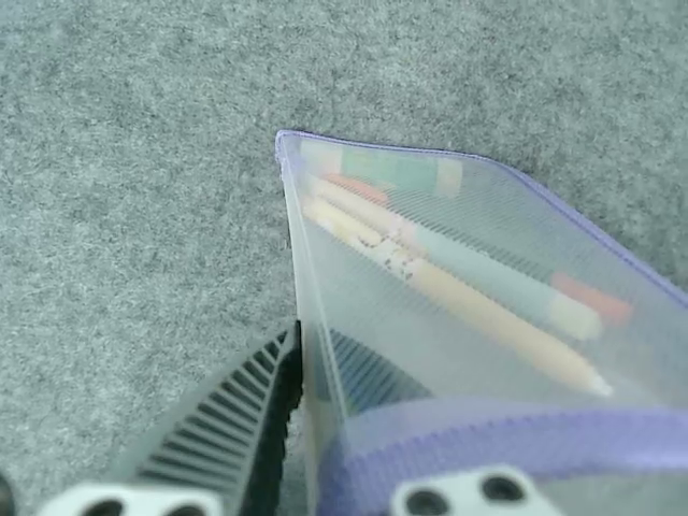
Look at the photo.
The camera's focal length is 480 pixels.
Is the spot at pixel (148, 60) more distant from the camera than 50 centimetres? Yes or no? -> No
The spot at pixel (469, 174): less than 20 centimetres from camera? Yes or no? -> No
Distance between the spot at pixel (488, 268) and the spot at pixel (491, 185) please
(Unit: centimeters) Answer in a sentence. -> The distance separating the spot at pixel (488, 268) and the spot at pixel (491, 185) is roughly 6.9 centimetres.
